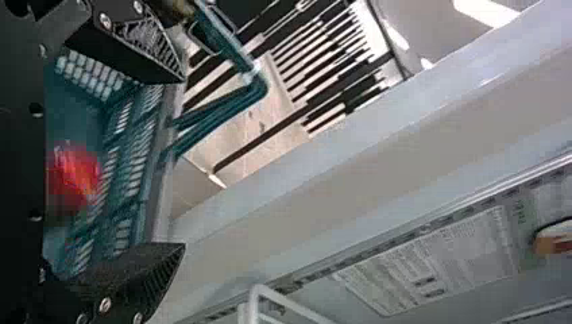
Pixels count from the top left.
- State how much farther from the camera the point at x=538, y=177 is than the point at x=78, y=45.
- approx. 0.077 meters
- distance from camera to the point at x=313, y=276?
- approx. 0.246 meters
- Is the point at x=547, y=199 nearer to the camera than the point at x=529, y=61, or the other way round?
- the point at x=529, y=61
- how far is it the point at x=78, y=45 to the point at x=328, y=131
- approx. 0.145 meters
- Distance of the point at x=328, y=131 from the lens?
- approx. 0.206 meters
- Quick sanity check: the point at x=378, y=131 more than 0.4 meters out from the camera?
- no
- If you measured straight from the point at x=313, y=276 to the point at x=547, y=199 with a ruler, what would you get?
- approx. 0.180 meters
